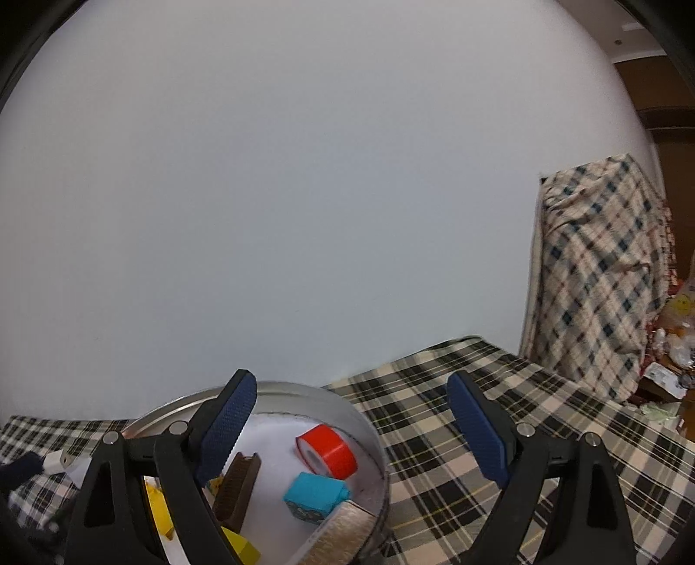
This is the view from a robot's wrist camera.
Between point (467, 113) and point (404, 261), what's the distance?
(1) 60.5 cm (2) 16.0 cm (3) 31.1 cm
3
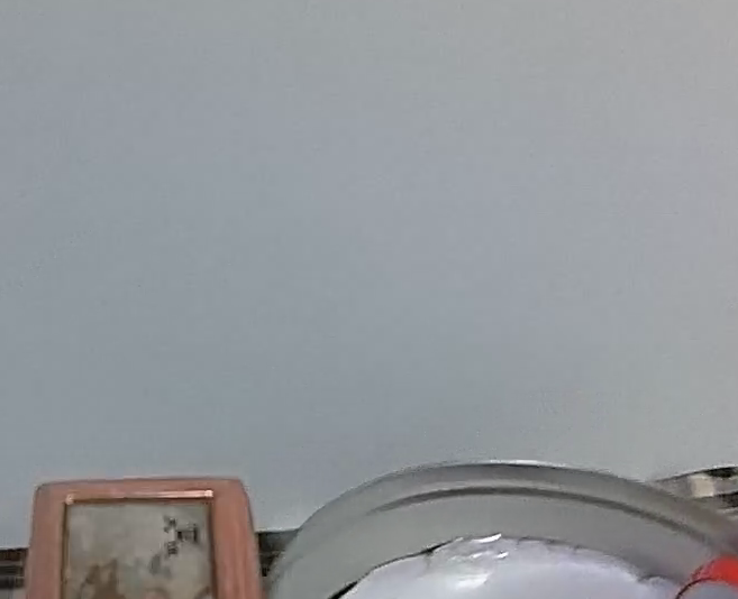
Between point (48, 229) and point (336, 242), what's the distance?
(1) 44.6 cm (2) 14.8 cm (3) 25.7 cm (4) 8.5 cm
2
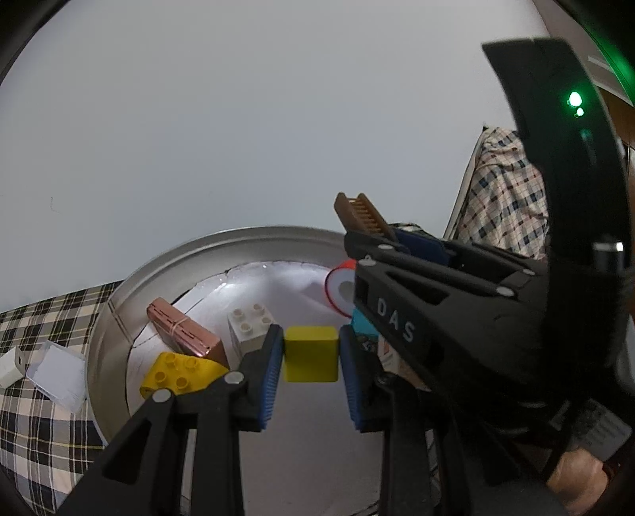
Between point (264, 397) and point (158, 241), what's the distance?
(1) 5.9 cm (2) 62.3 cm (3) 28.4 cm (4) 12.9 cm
3
